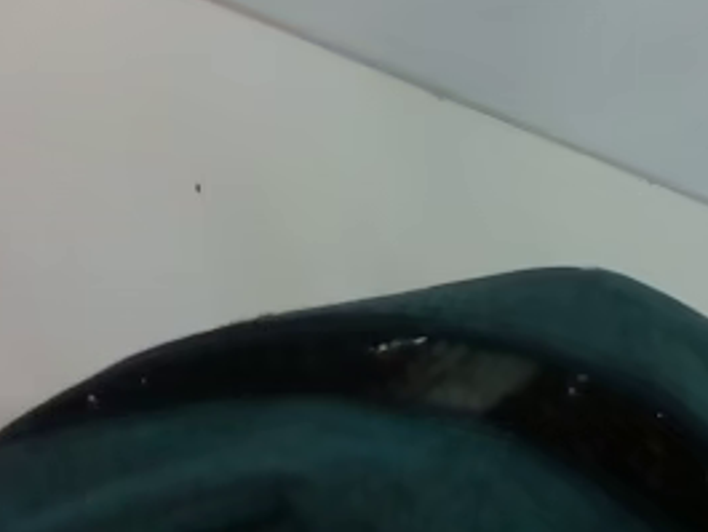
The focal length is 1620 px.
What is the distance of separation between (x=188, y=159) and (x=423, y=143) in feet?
0.372

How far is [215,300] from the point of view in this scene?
43.6cm

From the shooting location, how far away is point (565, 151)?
60.9cm

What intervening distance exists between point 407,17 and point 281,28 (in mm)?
39

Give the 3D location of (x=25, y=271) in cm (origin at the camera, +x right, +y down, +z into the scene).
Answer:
(-7.7, 0.2, 39.2)

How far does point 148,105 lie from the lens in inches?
17.78

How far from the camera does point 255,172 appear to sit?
473 mm

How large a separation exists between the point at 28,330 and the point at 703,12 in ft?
0.866

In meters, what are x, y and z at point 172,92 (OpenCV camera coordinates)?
(-0.050, -0.048, 0.462)

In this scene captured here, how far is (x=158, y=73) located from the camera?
1.509ft

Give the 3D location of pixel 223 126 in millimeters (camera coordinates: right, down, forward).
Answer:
(-37, -39, 471)

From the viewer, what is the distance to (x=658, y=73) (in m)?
0.571

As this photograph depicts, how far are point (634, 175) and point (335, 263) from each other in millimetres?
200

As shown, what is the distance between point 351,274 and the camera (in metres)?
0.487

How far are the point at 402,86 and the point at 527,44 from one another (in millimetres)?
44

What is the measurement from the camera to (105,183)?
42.6cm

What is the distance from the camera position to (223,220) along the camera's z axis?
454 millimetres
